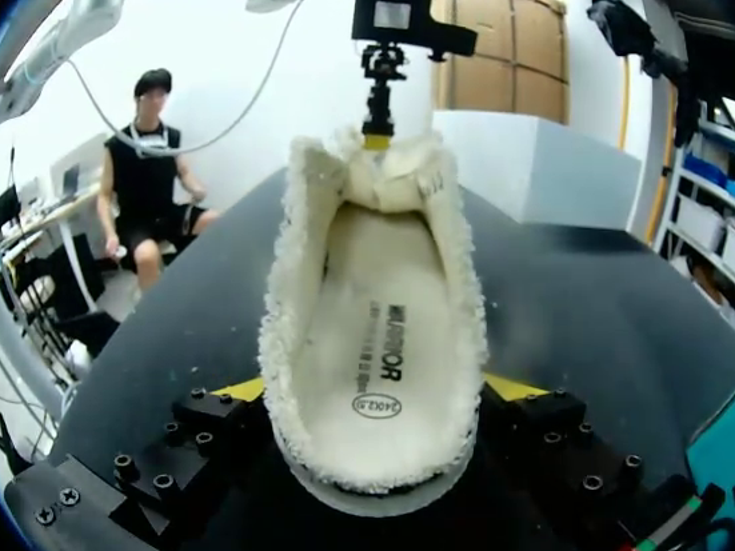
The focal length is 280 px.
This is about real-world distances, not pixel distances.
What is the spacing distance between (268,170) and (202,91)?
66.8 centimetres

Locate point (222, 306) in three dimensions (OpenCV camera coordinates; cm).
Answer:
(-10.3, 2.1, 18.0)

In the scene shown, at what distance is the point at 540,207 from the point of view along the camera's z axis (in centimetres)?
31.8

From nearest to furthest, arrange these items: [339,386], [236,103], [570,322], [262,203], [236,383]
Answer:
[339,386] < [236,383] < [570,322] < [262,203] < [236,103]

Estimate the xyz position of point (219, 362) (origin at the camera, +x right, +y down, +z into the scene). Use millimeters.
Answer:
(-83, 48, 137)

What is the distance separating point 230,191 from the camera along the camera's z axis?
147.5 cm

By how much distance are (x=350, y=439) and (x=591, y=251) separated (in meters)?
0.35

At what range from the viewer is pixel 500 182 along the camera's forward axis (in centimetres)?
36.2

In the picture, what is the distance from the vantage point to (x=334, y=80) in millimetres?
1189

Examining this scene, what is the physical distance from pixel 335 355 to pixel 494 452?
0.242 feet

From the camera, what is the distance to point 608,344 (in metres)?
0.14

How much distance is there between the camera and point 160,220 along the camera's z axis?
1079 mm

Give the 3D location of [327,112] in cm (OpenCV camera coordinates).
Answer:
(-21.5, -83.8, 127.9)

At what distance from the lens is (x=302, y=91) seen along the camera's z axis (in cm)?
121.1

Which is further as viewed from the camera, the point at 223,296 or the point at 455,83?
the point at 455,83

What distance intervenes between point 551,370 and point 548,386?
13mm

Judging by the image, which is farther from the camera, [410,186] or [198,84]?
[198,84]

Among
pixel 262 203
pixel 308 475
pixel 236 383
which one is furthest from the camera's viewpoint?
pixel 262 203

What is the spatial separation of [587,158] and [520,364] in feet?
1.12

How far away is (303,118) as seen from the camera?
1.29 m

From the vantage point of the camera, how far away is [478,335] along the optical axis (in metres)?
0.09

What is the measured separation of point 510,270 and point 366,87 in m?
1.38
